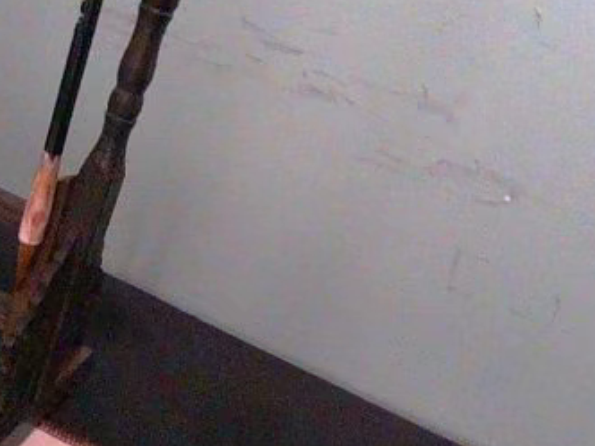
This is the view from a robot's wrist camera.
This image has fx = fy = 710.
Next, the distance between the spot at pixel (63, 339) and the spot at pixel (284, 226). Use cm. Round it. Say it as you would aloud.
Seventeen centimetres.
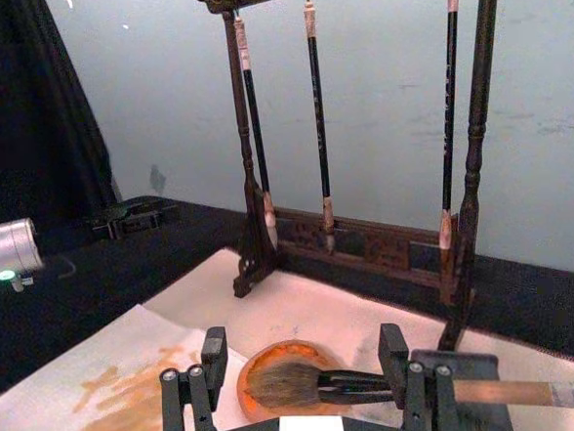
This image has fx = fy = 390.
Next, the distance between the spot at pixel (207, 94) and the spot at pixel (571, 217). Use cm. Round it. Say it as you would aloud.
Fifty-eight centimetres.
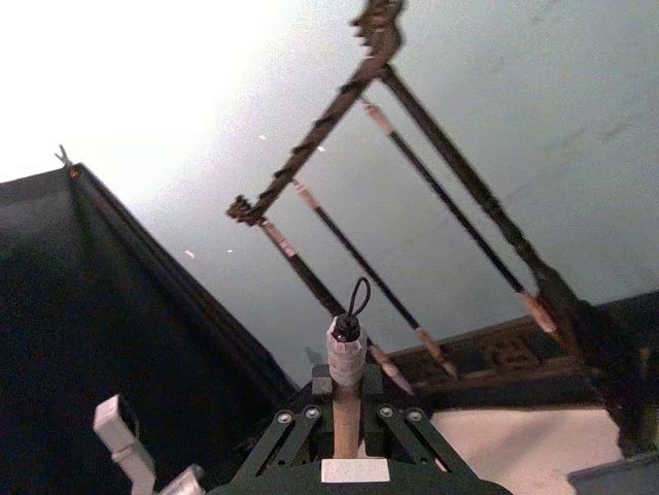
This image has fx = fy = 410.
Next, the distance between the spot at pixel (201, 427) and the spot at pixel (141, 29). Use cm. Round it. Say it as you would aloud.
Eighty-six centimetres.
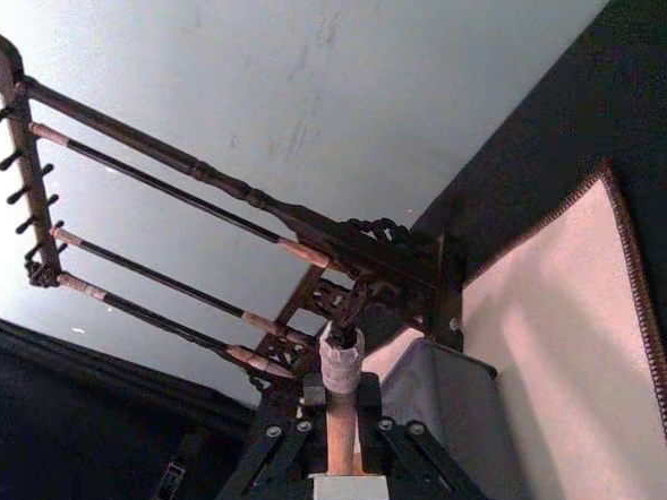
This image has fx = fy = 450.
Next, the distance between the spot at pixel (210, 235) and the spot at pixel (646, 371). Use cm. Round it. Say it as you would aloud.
Fifty-four centimetres.
